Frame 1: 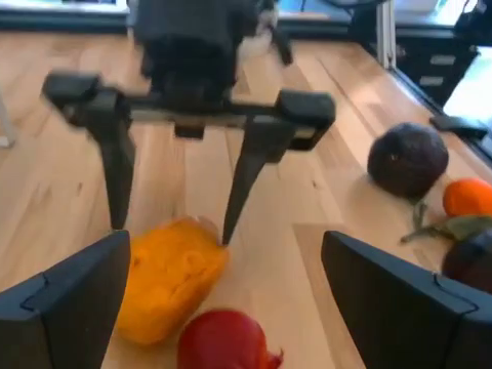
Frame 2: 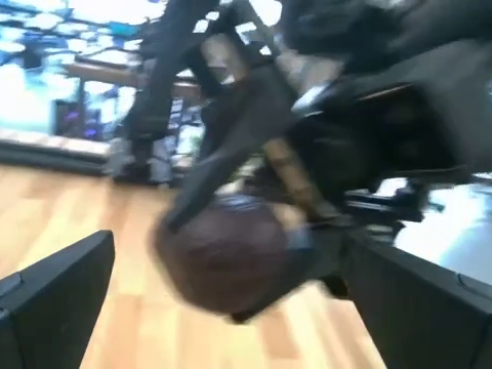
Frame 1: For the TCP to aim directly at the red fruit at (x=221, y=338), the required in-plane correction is 0 cm to the left and 7 cm down.
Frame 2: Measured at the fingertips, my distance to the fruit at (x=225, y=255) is 3 cm.
